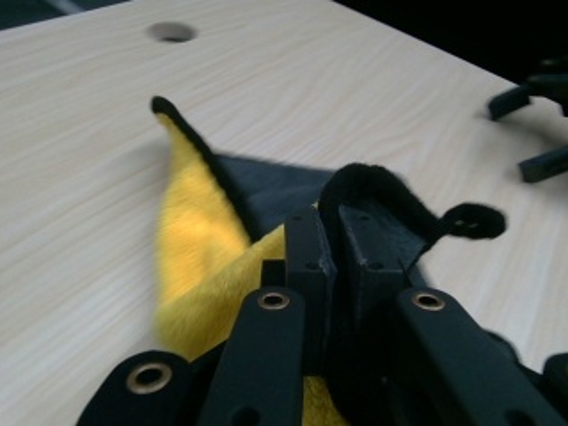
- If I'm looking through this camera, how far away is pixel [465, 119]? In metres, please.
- Around 0.386 metres.
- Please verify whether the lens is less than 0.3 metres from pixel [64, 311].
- Yep.
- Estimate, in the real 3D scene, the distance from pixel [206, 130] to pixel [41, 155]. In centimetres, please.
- Around 11.7 centimetres.
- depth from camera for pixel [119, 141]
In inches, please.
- Around 11.4 inches.
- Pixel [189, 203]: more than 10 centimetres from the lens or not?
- Yep.
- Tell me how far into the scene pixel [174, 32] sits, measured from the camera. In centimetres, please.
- Around 41.2 centimetres.
